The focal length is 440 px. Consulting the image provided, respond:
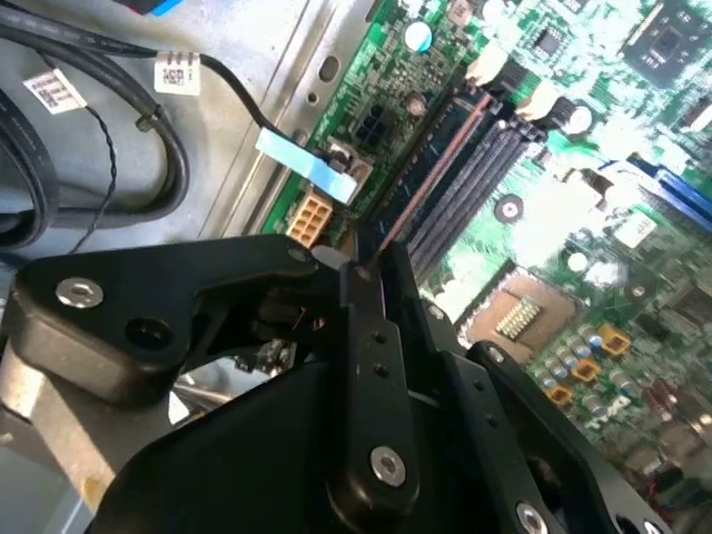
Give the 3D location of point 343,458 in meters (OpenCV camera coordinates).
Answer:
(-0.002, 0.027, 0.062)

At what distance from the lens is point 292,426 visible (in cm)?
7.1

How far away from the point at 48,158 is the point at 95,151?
0.026 m

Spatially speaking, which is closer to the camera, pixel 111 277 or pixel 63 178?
pixel 111 277

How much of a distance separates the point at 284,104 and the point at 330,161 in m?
0.038

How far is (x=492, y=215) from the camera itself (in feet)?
0.572

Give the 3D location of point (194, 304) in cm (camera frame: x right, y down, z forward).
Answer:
(-2.9, 0.7, 7.9)

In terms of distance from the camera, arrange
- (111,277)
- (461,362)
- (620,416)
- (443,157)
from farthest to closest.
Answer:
1. (620,416)
2. (443,157)
3. (461,362)
4. (111,277)

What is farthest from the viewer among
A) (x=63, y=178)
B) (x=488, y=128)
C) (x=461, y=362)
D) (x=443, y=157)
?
(x=63, y=178)

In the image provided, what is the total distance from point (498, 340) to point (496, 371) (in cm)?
9.8

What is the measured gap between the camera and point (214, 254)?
0.095 metres

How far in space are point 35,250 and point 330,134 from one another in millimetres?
140

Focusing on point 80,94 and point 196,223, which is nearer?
point 80,94

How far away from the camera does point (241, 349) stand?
104mm

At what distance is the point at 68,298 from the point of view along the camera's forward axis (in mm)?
66

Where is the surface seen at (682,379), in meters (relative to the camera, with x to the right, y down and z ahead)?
(0.165, 0.057, 0.220)

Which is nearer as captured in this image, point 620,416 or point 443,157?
point 443,157

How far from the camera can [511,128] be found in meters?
0.151

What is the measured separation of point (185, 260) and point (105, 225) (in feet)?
0.363

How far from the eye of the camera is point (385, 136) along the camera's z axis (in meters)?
0.146

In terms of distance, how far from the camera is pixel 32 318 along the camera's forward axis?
0.204ft

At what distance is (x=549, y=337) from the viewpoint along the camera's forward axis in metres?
0.203

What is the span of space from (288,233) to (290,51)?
0.213 ft
